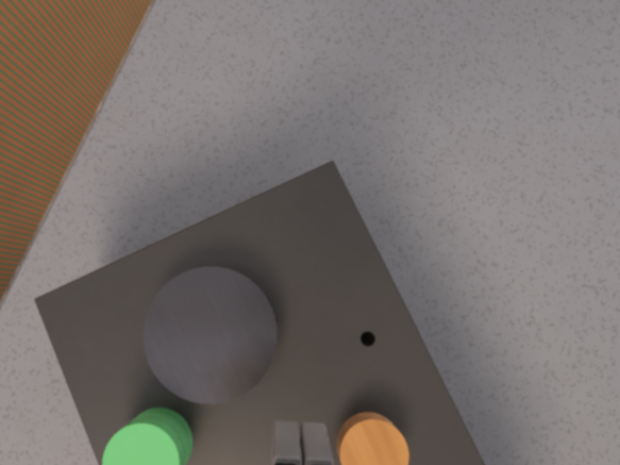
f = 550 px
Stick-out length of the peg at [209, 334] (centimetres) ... 1.3 centimeters
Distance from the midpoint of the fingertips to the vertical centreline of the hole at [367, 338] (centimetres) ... 3.6 centimeters
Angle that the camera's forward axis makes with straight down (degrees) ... 7°
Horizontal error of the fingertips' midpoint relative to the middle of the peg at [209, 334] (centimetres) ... 3.9 centimeters
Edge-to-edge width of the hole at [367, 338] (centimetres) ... 0.6 centimeters
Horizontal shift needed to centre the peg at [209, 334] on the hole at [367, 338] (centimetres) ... 6.0 centimeters
